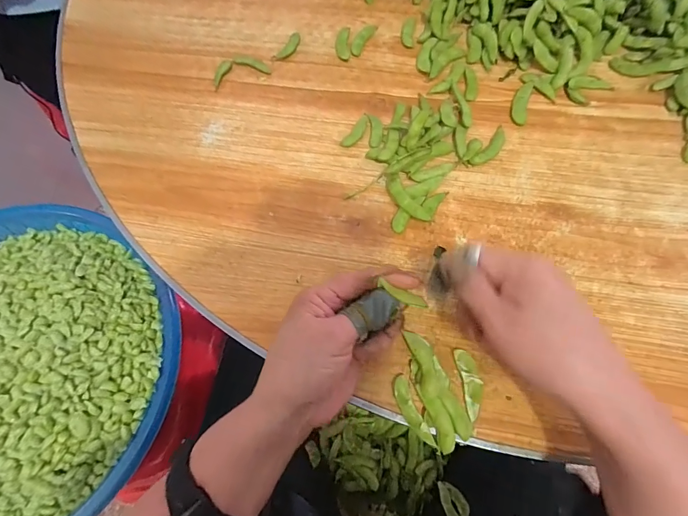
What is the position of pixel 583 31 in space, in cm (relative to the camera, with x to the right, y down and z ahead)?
(25.7, -24.2, 41.0)

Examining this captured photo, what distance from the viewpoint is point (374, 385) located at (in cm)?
30.0

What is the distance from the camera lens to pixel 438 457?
1.731 feet

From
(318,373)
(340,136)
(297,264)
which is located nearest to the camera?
(318,373)

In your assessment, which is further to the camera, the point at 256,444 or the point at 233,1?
the point at 233,1

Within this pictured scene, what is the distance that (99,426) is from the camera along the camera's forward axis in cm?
39.5

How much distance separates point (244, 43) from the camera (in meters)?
0.442

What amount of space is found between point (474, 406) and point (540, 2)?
41.7 centimetres

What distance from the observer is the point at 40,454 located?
1.230 feet

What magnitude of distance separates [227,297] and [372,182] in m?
0.173

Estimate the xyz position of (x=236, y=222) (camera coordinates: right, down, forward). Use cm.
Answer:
(-10.0, -3.3, 35.7)

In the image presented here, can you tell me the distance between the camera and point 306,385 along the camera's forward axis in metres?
0.240

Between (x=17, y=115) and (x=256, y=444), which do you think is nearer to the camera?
(x=256, y=444)

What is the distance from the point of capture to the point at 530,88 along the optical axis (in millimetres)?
405

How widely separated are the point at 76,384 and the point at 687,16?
742mm

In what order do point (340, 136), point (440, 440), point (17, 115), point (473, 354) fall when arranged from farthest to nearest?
point (17, 115) > point (340, 136) > point (473, 354) > point (440, 440)

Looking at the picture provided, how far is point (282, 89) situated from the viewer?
0.417 m

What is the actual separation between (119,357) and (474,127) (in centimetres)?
45.4

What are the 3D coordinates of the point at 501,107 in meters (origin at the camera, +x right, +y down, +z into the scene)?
(0.166, -0.158, 0.404)

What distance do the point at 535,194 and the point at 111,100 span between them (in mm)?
446

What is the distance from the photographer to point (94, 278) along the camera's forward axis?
17.66 inches

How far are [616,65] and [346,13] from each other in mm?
309
